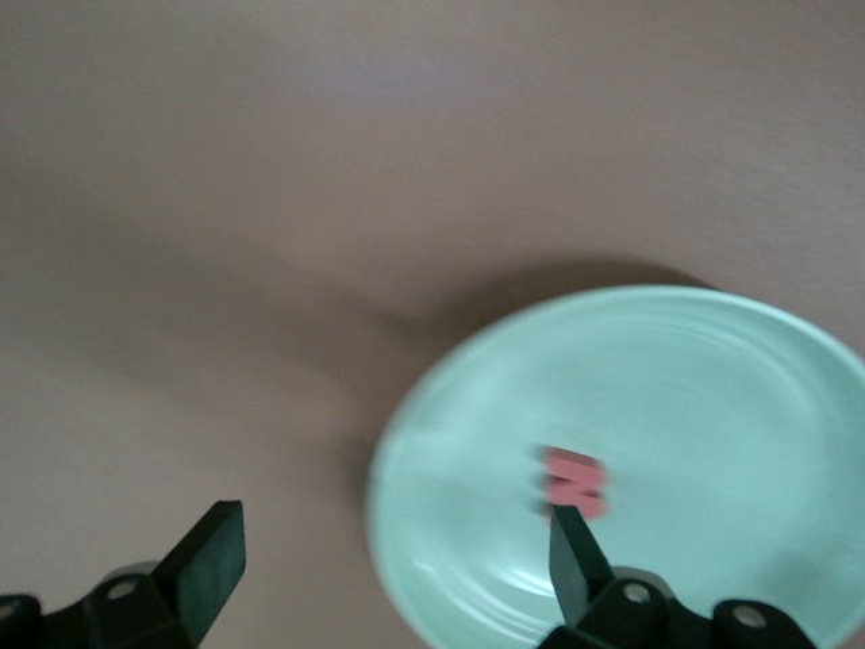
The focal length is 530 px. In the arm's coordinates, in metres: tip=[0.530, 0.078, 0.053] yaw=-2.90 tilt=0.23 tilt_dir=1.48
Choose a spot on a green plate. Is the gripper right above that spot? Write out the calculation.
Green plate: at (446, 446)
Going straight down, the gripper lands at: (415, 444)
Offset right in the image ≈ 0.011 m
Offset up in the image ≈ -0.005 m
Image right, in the arm's axes = (cos(yaw), sin(yaw)) = (cos(-2.90), sin(-2.90)) = (-0.971, -0.239)
Image up, in the arm's axes = (-sin(yaw), cos(yaw)) = (0.239, -0.971)
Move = offset right * image right + offset up * image up = 0.011 * (-0.971, -0.239) + (-0.005) * (0.239, -0.971) = (-0.012, 0.002) m
Goal = tip + move = (0.530, 0.078) + (-0.012, 0.002) = (0.518, 0.080) m
Distance to move = sqrt((-0.012)^2 + 0.002^2) = 0.012 m
Lined up (within 0.02 m)? 0.012 < 0.02, so yes
